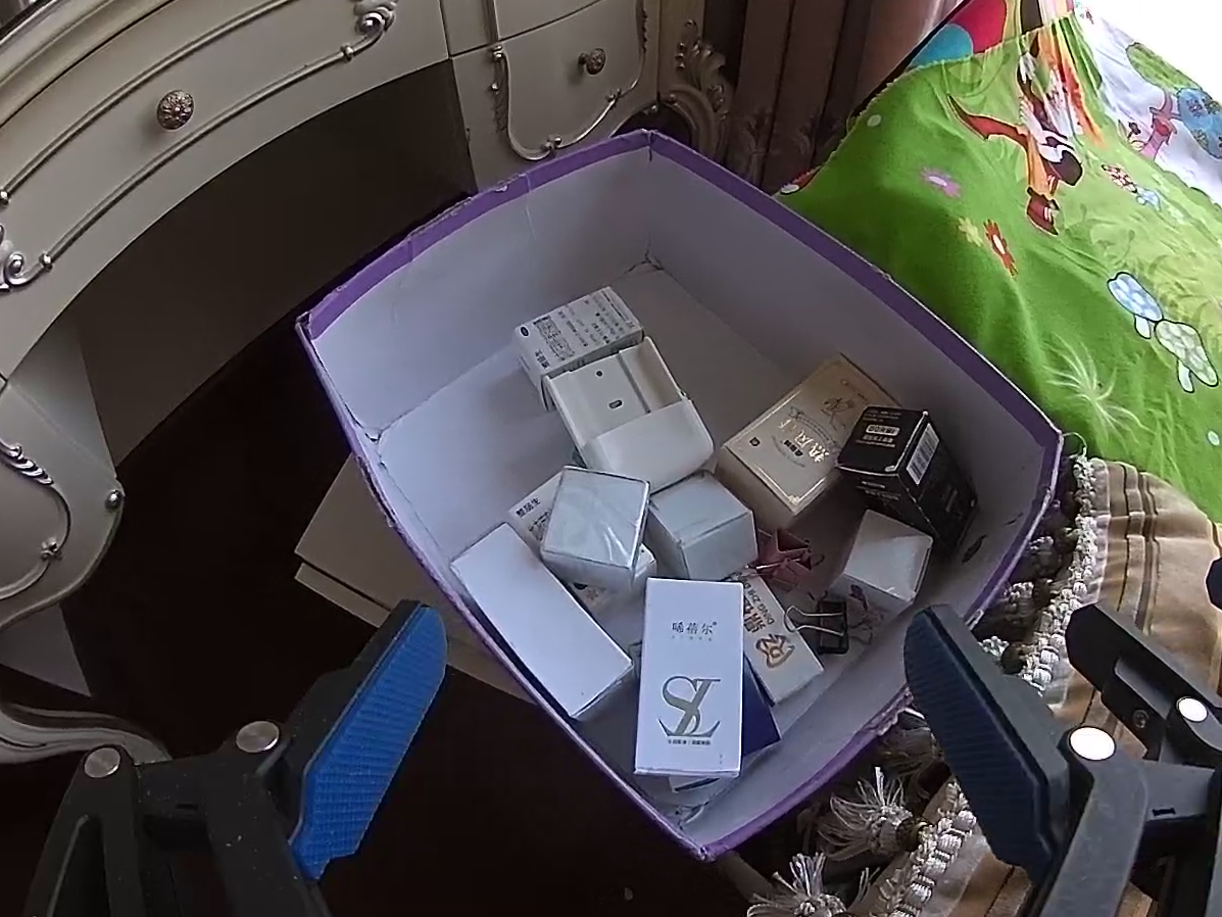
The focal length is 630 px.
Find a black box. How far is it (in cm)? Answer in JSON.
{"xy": [895, 456], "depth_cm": 28.0}
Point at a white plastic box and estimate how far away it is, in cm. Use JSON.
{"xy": [736, 286], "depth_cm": 39.2}
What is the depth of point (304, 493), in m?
0.862
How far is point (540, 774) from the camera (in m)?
0.702
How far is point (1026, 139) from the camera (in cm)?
38.7
